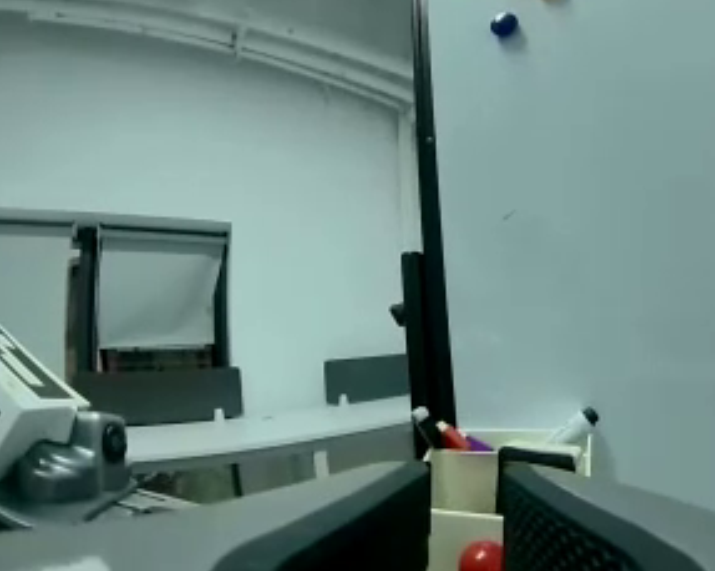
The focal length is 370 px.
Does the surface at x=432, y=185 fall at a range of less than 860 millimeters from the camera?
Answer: yes
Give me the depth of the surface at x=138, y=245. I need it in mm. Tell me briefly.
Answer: It's roughly 2144 millimeters from the lens.
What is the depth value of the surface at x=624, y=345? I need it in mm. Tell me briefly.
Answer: Close to 238 millimeters.
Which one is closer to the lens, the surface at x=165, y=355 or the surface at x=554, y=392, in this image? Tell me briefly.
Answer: The surface at x=554, y=392 is nearer the lens.
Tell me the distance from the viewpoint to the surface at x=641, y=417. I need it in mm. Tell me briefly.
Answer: 223 millimeters or so.
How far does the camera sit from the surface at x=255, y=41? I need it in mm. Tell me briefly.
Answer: 2037 millimeters from the camera.
